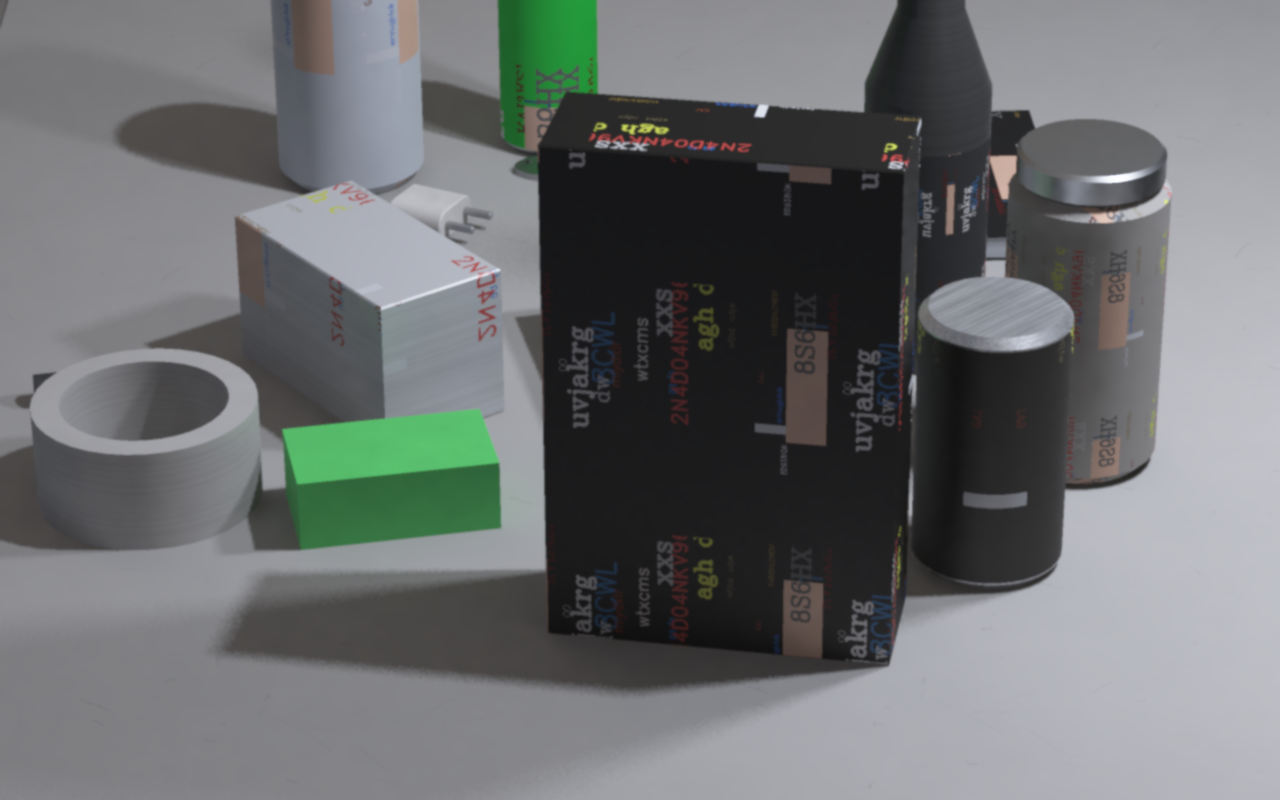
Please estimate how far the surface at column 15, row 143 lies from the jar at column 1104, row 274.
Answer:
0.68 m
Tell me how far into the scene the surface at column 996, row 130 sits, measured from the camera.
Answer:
2.05 m
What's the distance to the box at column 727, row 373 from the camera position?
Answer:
1.55 m
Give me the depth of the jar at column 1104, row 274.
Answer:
1.68 m
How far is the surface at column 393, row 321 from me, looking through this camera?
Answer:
1.74 m
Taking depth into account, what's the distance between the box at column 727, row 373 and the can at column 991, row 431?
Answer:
0.13 m
